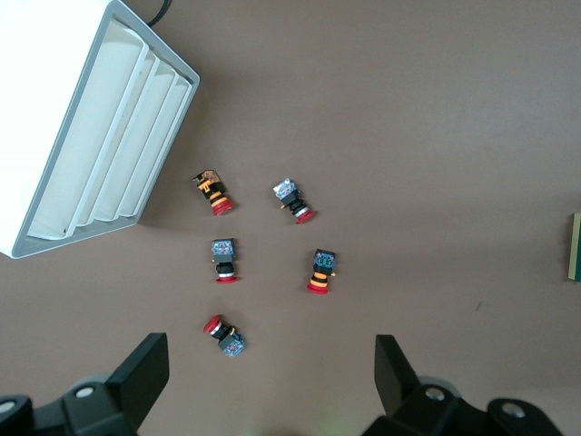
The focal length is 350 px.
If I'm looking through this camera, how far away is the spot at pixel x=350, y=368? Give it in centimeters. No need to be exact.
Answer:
67 cm.
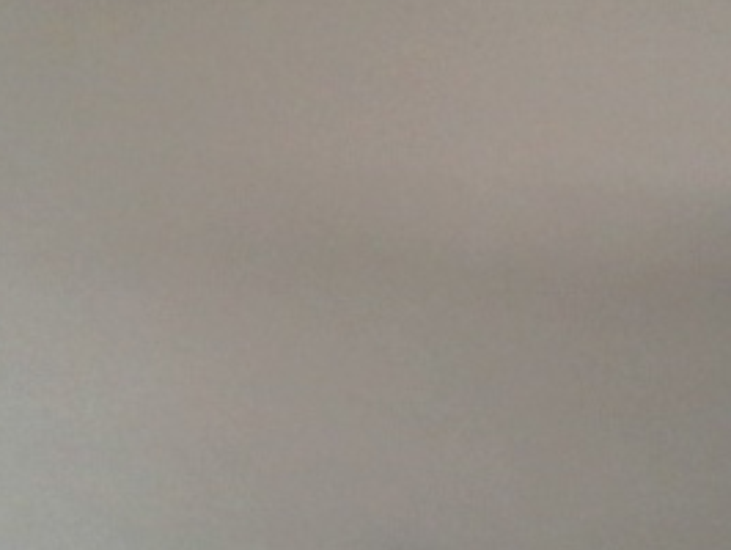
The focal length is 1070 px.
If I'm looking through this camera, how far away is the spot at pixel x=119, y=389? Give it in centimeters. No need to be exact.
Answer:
42 cm.
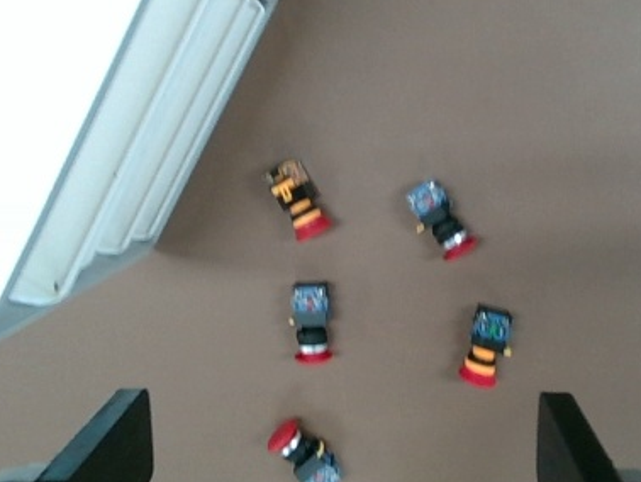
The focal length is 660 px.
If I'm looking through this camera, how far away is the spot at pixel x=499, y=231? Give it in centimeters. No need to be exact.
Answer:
65 cm.
